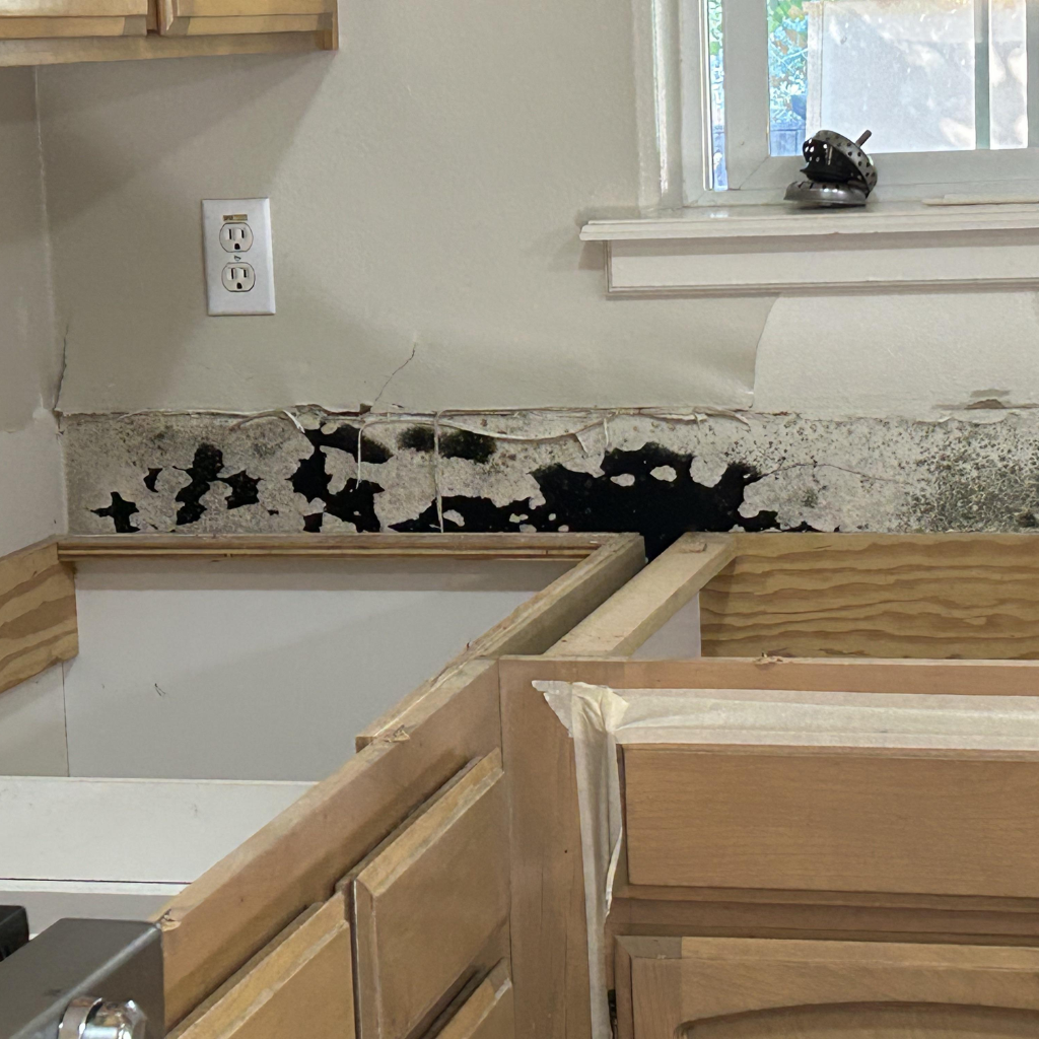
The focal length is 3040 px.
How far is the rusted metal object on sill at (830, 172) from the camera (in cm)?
296.4
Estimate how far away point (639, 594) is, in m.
2.758
